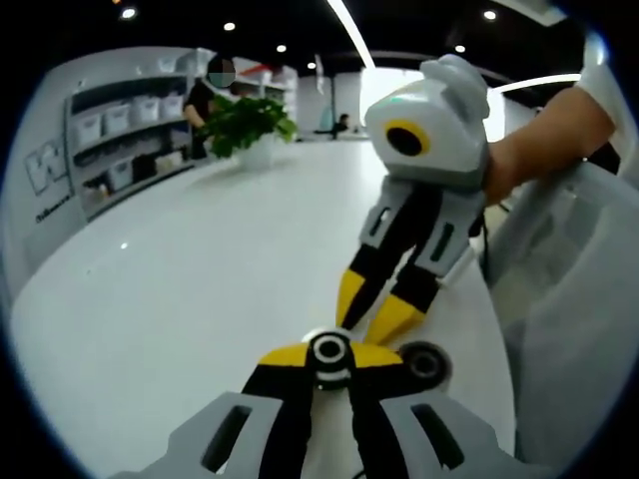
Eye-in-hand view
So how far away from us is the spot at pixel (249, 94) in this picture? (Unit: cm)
Around 269 centimeters.
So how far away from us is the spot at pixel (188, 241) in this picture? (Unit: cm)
Around 28 centimeters.
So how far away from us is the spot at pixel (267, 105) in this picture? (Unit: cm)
Around 59 centimeters.
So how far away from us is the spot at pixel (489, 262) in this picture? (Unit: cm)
Around 21 centimeters.
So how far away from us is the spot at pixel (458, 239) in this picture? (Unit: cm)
Around 11 centimeters.
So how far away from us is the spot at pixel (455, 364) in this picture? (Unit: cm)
Around 12 centimeters.
